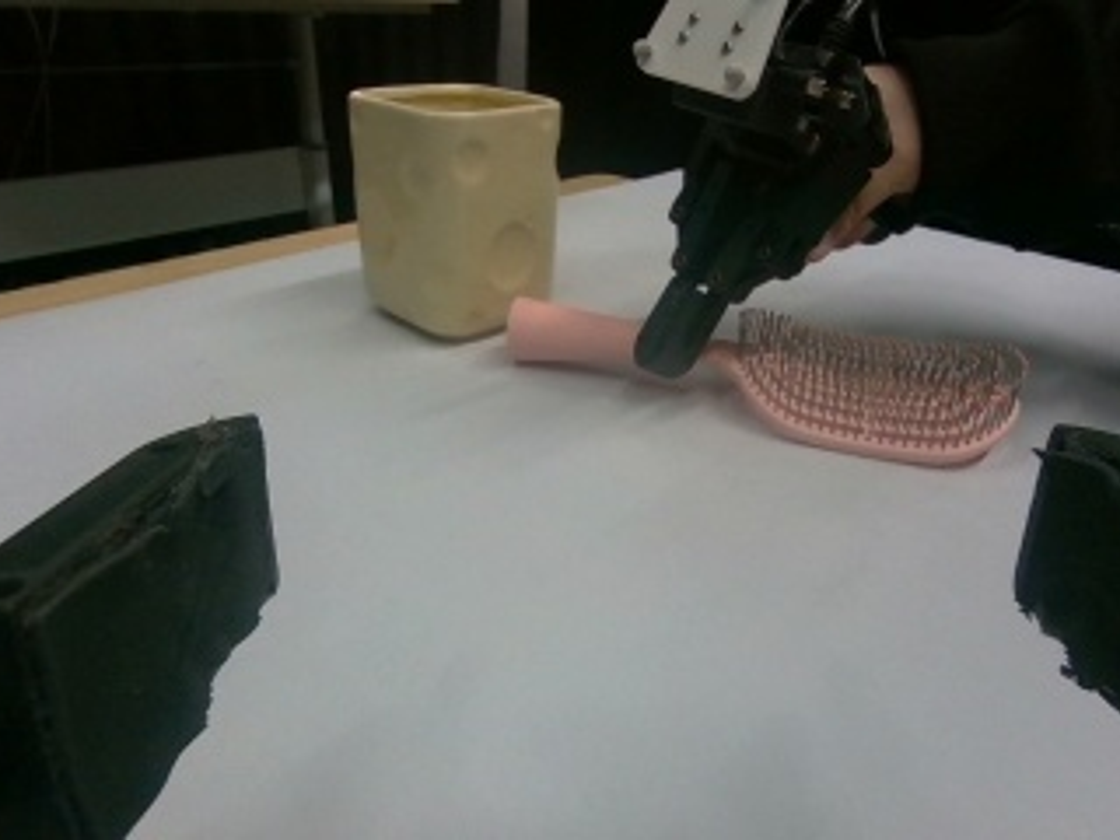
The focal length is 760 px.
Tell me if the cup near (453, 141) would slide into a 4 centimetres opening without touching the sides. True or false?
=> False
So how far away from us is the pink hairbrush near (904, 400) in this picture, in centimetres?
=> 33.2 centimetres
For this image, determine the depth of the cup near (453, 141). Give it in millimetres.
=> 328 millimetres
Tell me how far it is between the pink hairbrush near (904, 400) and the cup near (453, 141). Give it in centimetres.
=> 22.7 centimetres
